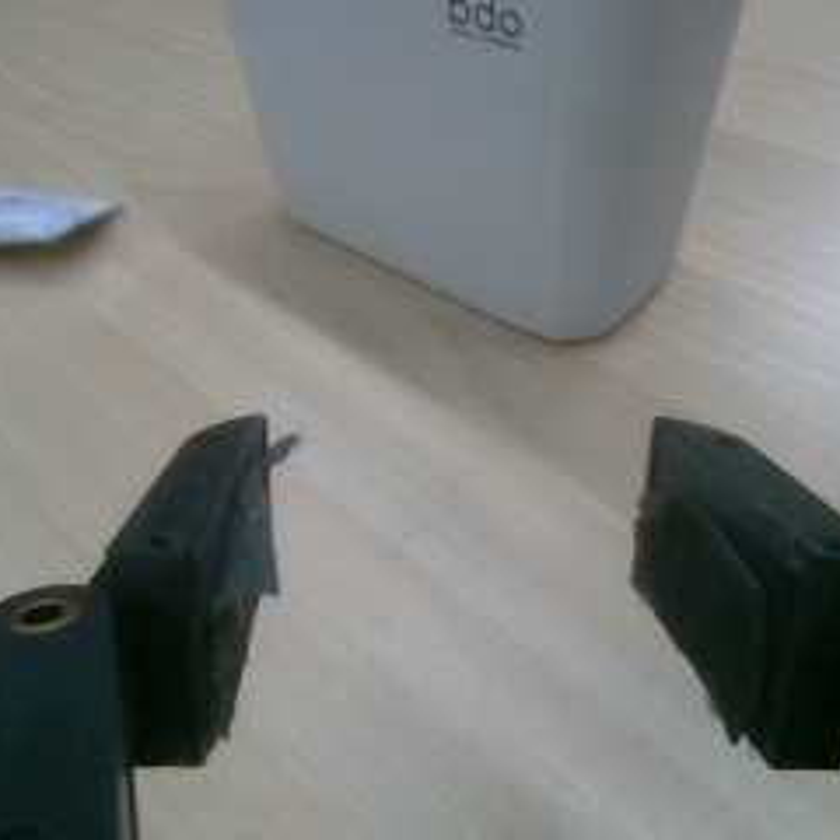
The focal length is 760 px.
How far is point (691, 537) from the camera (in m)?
0.08
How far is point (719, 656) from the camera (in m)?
0.08
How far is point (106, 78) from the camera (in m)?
0.39
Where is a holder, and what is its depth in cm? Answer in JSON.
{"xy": [488, 159], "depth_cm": 20.1}
